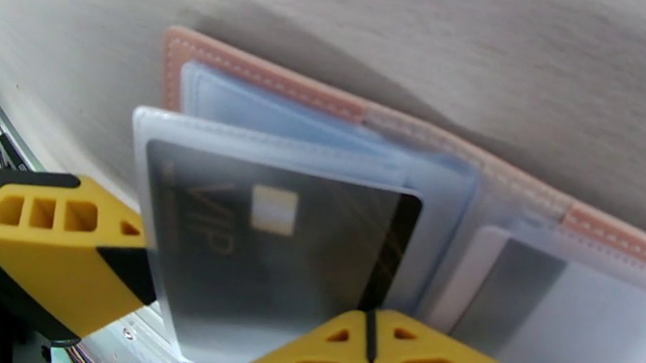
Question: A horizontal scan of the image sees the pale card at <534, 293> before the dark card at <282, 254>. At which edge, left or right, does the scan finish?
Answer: left

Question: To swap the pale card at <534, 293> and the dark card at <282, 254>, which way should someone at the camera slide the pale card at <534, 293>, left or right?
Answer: left

